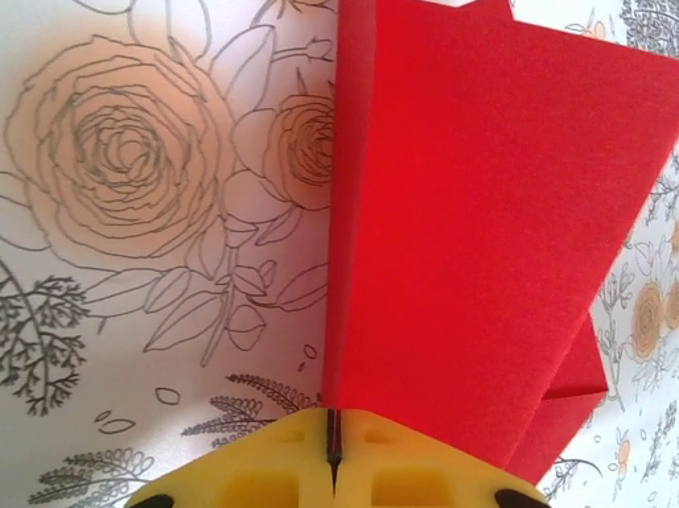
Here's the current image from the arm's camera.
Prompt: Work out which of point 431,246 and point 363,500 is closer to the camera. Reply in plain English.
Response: Looks like point 363,500.

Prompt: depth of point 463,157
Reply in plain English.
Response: Looks like 4.1 inches.

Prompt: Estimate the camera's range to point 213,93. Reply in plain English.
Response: Its depth is about 3.9 inches.

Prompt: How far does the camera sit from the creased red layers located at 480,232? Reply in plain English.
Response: Around 4.2 inches.

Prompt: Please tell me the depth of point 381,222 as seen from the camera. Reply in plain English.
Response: 4.3 inches.

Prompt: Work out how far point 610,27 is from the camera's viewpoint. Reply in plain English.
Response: That's 8.2 inches.

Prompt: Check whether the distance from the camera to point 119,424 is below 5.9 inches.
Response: Yes.

